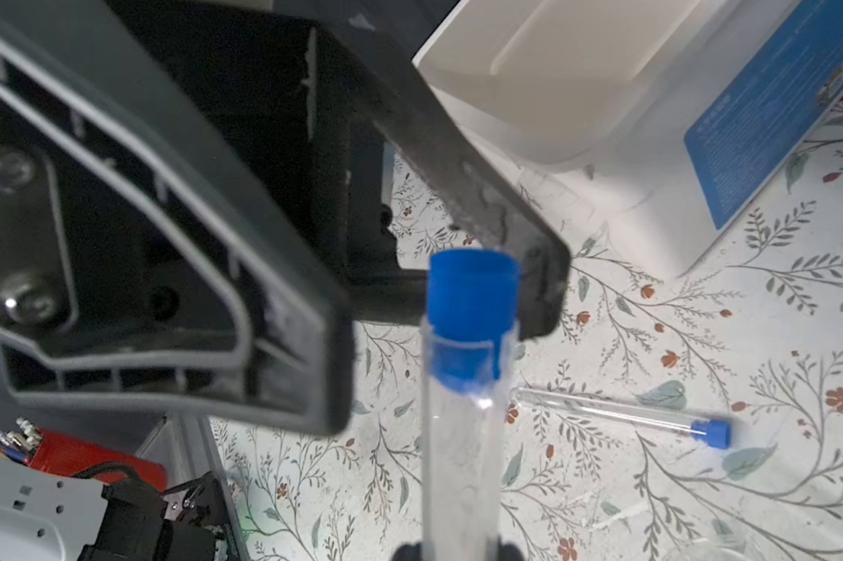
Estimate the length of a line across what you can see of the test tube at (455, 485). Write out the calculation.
Real size ≈ 1.2 cm
Edge pixels: (422, 484), (498, 488)
Size in the image = √((498 − 422)² + (488 − 484)²) = 76 px
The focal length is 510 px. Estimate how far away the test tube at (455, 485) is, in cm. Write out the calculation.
Depth = focal length × real size / size in the image = 510 × 1.2 / 76 = 8.1 cm
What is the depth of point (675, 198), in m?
0.317
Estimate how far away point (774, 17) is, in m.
0.284
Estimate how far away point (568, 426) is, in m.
0.378
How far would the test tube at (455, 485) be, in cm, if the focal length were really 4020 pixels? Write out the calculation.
Depth = focal length × real size / size in the image = 4020 × 1.2 / 76 = 63.5 cm
